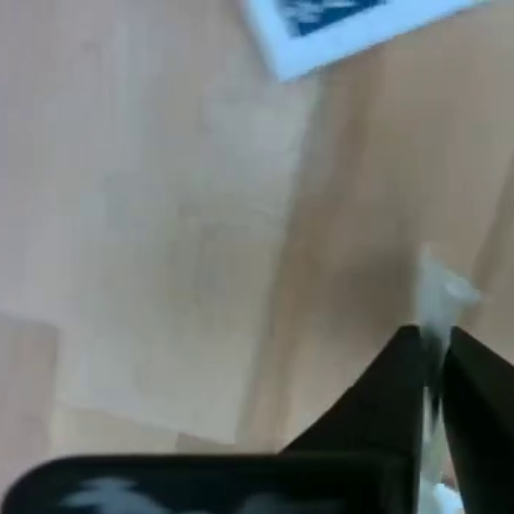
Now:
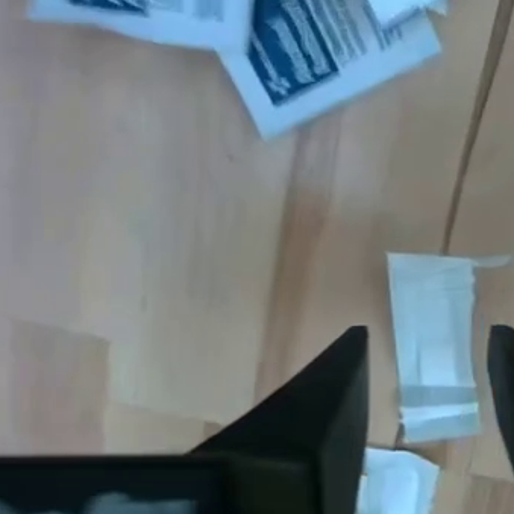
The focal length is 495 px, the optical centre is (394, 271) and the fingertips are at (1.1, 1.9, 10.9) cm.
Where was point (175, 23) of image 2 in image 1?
out of view
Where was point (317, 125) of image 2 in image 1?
[348, 67]
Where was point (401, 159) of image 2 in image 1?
[450, 122]
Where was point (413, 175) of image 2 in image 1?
[463, 144]
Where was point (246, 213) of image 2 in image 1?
[247, 176]
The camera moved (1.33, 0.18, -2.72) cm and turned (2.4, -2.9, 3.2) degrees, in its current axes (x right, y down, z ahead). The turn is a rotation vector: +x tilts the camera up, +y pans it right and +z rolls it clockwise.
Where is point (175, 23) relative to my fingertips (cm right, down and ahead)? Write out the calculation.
Same point in image 1: out of view, so can't triangulate
Estimated depth ≈ 11.3 cm
Right of the camera = (x - centre x) · depth / focal length = (175 - 394) · 11.3 / 495 = -5.0 cm
Down from the camera = (y - centre y) · depth / focal length = (23 - 271) · 11.3 / 495 = -5.7 cm
From the fingertips = (right, down, depth) - fingertips = (-5.0, -5.7, 11.3) - (1.1, 1.9, 10.9) = (-6.1, -7.6, 0.4) cm
Between the fingers? no
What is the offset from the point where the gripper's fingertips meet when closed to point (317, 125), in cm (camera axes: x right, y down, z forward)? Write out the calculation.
Same point in image 1: (348, 67)
Lens distortion: small
Corrected for the turn = (348, 67) rotated by (-2.4, 2.9, -3.2) degrees = (363, 94)
Disparity in x = 363 - 317 = 46 px
Pixels from centre = 363 - 394 = -31 px
Depth = (focal length · move right - pixels from centre · move ahead) / disparity = (495 · 1.33 - (-31) · (-2.72)) / 46 = (658.35 - 84.32) / 46 = 574.03 / 46 = 12.5 cm
Right of the camera = (x - centre x) · depth / focal length = (317 - 394) · 12.5 / 495 = -1.9 cm
Down from the camera = (y - centre y) · depth / focal length = (125 - 271) · 12.5 / 495 = -3.7 cm
From the fingertips = (right, down, depth) - fingertips = (-1.9, -3.7, 12.5) - (1.1, 1.9, 10.9) = (-3.0, -5.6, 1.6) cm
Between the fingers? no
